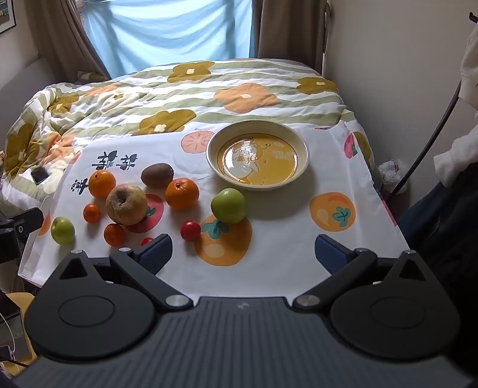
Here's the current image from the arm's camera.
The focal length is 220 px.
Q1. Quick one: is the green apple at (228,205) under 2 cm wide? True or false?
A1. false

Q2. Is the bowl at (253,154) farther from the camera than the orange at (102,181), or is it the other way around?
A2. bowl

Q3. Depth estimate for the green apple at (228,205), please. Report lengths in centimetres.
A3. 33.7

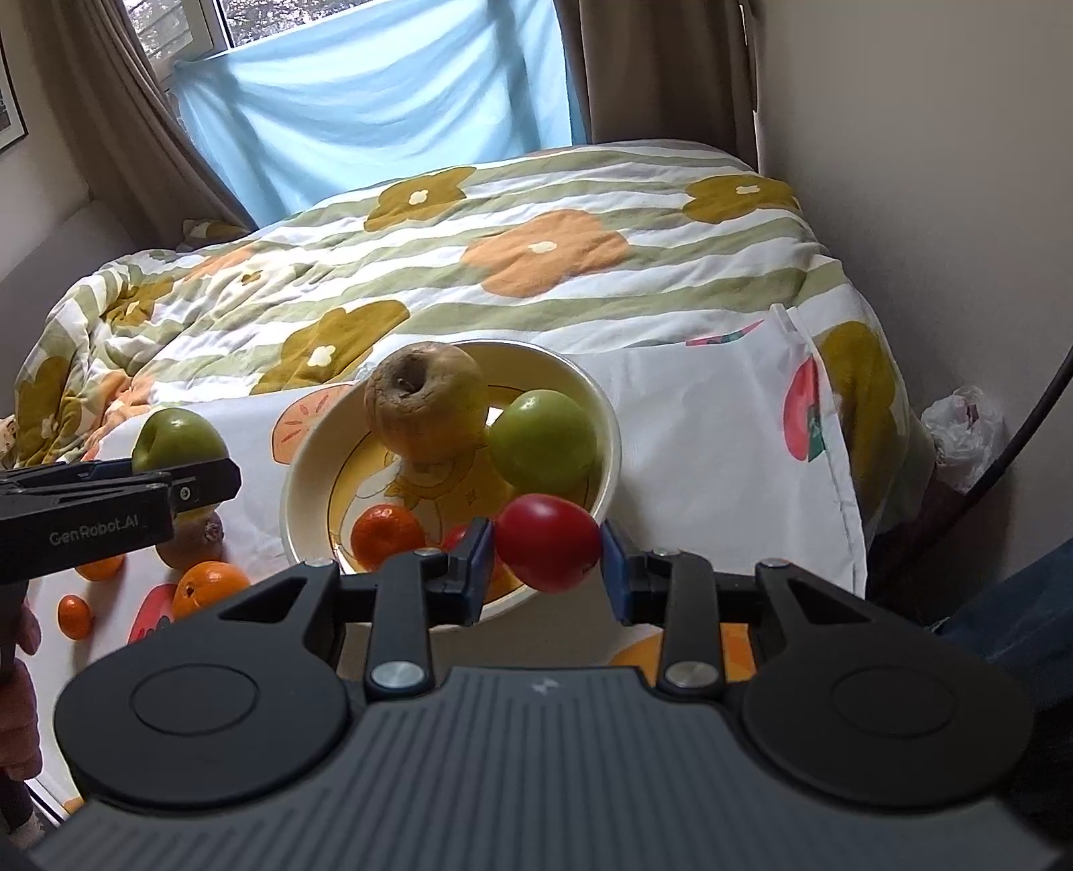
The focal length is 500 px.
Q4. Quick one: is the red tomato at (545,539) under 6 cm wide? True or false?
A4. true

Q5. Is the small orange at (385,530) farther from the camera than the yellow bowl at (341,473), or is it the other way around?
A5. yellow bowl

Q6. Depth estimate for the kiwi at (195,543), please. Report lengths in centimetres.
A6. 26.7

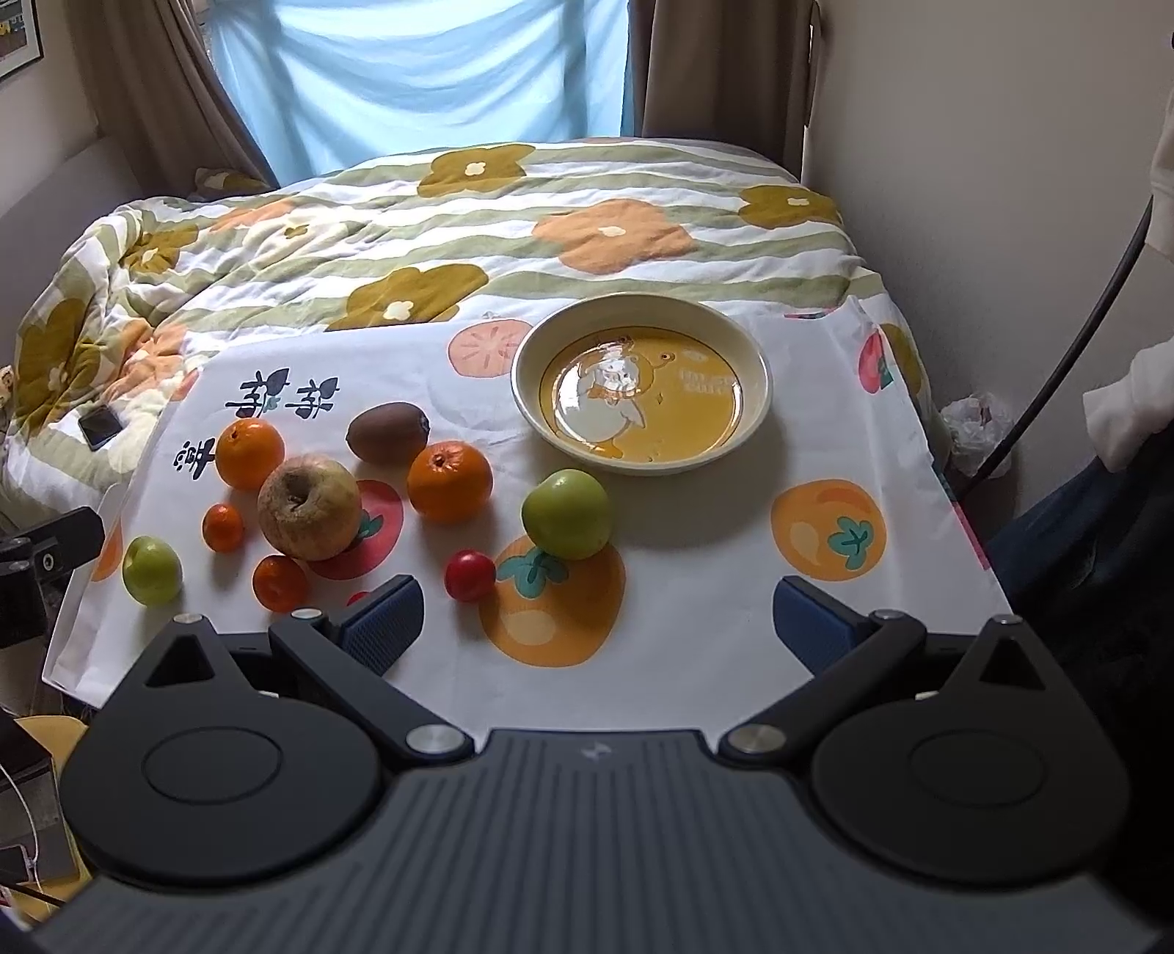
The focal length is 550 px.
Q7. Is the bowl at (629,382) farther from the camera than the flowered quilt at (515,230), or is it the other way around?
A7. flowered quilt

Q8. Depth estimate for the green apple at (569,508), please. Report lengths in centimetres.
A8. 32.7

